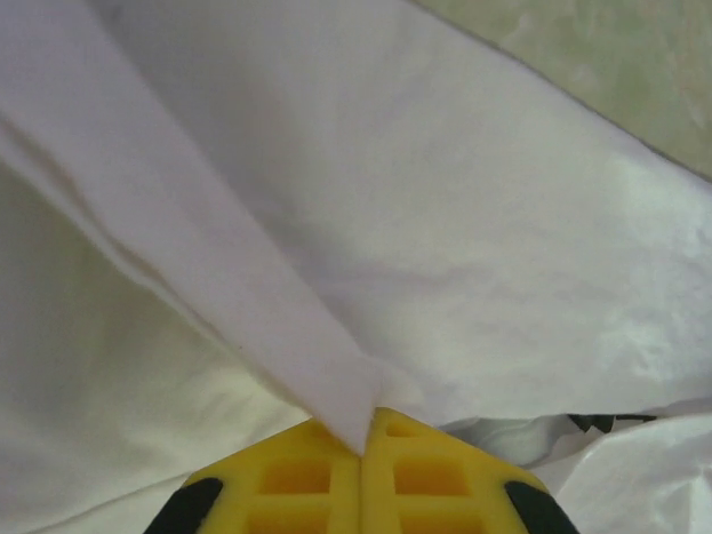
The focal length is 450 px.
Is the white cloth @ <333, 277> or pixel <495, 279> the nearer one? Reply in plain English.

The white cloth @ <333, 277>, it seems.

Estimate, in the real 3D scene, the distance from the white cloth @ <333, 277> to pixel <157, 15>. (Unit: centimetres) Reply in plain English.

I'd say 9.0 cm.

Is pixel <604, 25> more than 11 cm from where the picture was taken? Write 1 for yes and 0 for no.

1

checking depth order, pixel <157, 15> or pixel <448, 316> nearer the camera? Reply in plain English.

Pixel <157, 15> is the nearer one.

